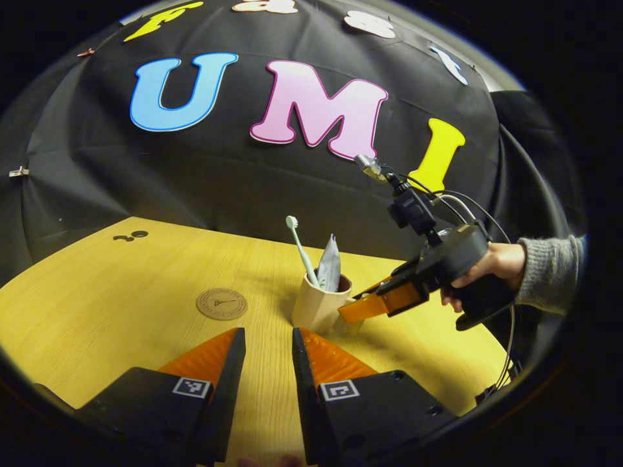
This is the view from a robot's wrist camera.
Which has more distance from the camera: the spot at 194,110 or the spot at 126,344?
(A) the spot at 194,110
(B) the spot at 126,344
A

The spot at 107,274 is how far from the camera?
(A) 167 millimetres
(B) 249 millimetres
B

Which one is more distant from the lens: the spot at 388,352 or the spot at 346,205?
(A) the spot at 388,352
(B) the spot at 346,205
B

